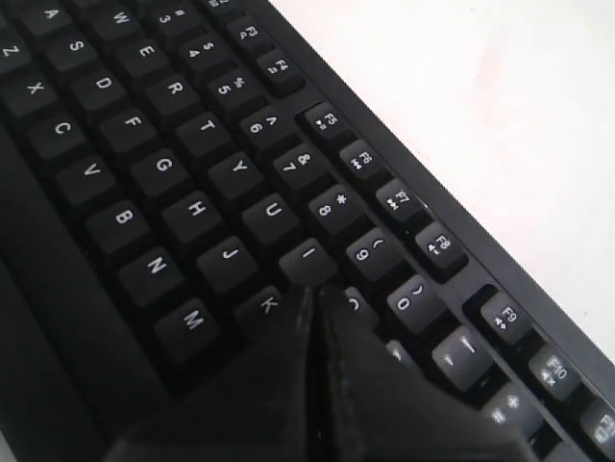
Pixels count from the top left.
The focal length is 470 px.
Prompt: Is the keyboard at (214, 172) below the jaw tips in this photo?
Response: No.

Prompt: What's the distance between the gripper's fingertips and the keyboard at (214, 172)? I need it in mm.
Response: That's about 65 mm.

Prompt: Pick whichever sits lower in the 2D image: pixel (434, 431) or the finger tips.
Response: In the 2D image, pixel (434, 431) appears lower than the finger tips.

